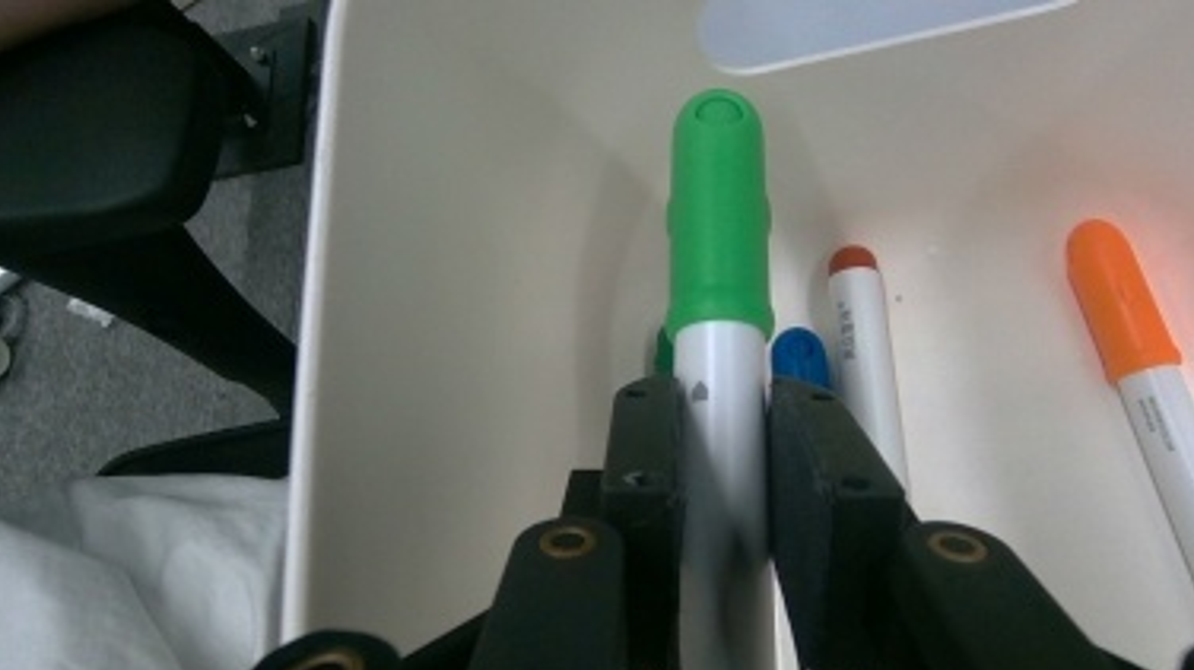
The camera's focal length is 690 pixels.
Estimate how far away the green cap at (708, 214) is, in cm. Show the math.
Actual span: about 1.8 cm
Edges: (668, 214), (770, 214)
Apparent span = 770 - 668 = 102 px
Depth = focal length * actual span / apparent span = 690 * 1.8 / 102 = 12.2 cm
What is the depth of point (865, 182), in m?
0.19
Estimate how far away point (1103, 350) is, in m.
0.19
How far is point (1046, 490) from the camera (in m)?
0.19
